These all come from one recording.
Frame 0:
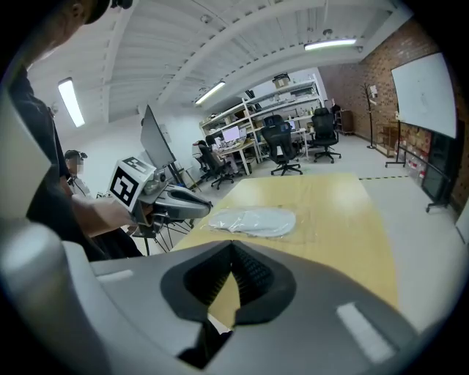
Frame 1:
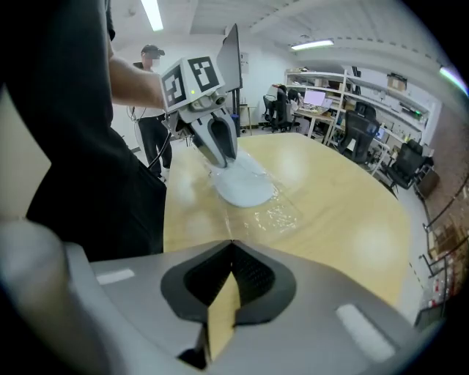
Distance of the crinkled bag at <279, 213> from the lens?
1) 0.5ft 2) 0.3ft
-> 1) 0.5ft
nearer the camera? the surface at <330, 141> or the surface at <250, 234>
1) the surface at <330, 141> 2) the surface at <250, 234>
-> 2) the surface at <250, 234>
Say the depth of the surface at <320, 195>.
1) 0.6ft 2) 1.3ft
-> 1) 0.6ft
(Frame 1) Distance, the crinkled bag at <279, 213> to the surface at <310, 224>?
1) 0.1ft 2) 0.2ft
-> 2) 0.2ft
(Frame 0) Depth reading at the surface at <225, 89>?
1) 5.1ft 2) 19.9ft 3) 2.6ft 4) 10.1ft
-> 4) 10.1ft
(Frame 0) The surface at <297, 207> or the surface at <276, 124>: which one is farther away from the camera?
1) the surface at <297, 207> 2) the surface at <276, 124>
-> 2) the surface at <276, 124>
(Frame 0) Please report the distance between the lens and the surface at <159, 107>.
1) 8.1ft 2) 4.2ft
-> 1) 8.1ft
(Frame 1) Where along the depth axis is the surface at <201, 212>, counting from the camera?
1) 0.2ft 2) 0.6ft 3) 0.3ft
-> 2) 0.6ft
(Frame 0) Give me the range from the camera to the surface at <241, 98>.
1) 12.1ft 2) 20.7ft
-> 1) 12.1ft
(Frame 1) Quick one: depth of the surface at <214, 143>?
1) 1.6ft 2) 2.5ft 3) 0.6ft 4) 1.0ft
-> 3) 0.6ft
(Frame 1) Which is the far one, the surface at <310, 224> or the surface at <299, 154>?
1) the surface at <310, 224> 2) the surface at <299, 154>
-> 2) the surface at <299, 154>
